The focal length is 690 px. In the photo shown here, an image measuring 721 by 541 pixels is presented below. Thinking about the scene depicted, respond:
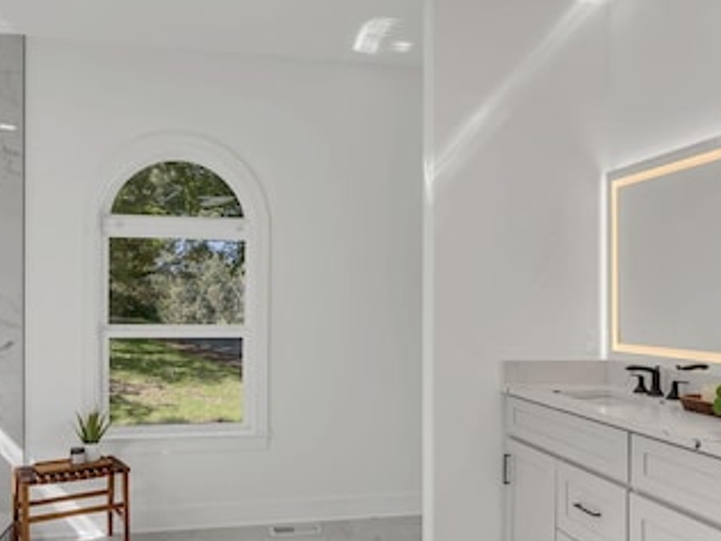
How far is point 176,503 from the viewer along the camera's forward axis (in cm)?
391

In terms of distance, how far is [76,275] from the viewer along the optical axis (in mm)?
3897

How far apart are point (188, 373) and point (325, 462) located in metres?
0.98

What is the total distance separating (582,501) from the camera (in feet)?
8.54

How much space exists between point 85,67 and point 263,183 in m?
1.18

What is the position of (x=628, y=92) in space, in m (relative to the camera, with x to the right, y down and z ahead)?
(1.28, -0.85, 3.38)

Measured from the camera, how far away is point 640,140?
330 cm

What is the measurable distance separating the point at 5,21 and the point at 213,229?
4.97ft

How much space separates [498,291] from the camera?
130 inches

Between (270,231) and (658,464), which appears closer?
(658,464)

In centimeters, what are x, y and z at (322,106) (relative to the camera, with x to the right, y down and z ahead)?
(-23, -99, 425)

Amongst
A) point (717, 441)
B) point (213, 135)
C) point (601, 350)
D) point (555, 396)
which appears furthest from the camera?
point (213, 135)

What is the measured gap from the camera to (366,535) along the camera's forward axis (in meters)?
3.84

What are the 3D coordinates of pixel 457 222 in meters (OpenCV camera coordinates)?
(0.46, -0.22, 3.28)

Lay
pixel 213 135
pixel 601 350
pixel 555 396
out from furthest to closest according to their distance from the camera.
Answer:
pixel 213 135
pixel 601 350
pixel 555 396

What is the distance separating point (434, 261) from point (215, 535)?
199cm

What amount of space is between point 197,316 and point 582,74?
2501 mm

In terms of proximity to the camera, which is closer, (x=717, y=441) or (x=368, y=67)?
(x=717, y=441)

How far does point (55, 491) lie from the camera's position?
3781 mm

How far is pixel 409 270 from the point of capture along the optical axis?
433cm

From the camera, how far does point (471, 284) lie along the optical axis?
129 inches

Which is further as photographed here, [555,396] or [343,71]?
[343,71]

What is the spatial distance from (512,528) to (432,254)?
1.32 metres
